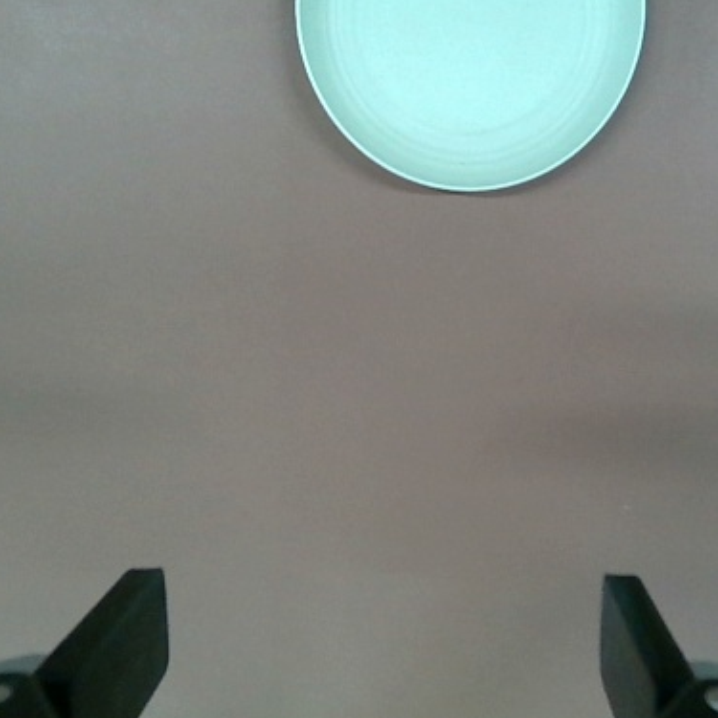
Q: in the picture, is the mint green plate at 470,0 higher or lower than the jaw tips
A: higher
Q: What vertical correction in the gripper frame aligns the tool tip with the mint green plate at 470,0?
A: up: 9.2 inches
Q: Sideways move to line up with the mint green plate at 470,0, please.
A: right: 1.4 inches
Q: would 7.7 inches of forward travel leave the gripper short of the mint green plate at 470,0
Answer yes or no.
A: yes
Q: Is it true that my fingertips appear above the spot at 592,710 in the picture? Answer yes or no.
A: yes
